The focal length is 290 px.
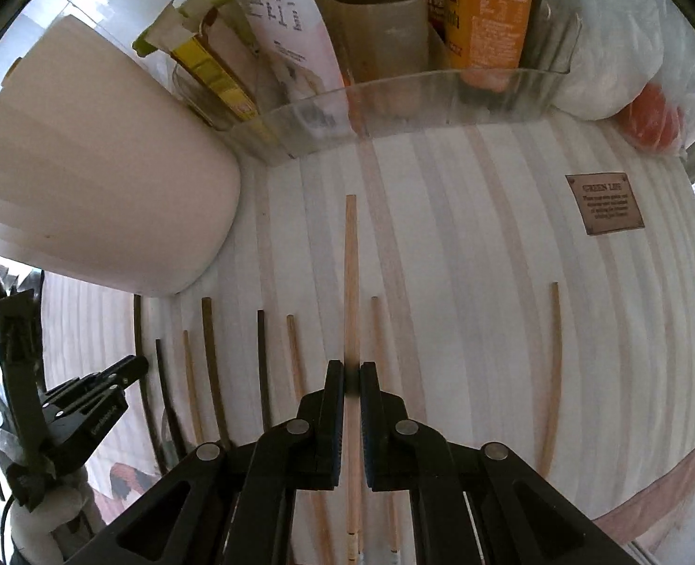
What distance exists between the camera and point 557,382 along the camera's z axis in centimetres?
14.3

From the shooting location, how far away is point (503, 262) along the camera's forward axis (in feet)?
0.54

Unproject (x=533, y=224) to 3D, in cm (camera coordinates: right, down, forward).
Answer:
(12.4, -4.0, 16.3)

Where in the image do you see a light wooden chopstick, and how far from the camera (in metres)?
(350, 258), 0.144 metres

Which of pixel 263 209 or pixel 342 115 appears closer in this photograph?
pixel 342 115

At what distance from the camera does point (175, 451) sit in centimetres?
19.3

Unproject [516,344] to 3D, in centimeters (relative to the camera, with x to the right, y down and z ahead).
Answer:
(10.4, 3.7, 15.5)

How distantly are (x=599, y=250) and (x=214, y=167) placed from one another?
0.28 m

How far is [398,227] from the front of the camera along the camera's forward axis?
0.18 m

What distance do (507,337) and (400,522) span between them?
0.14 m

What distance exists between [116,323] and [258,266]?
193 millimetres

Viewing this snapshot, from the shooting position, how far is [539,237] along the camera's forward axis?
16.1 centimetres

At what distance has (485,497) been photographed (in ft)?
0.16

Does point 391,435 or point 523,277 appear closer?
point 391,435

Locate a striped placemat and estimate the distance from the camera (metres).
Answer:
(471, 258), 0.169 metres

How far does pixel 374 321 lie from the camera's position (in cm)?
17.6

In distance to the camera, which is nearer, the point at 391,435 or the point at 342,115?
the point at 391,435

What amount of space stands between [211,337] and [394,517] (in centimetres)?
18.7

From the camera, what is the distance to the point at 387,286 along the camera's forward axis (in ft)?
0.58
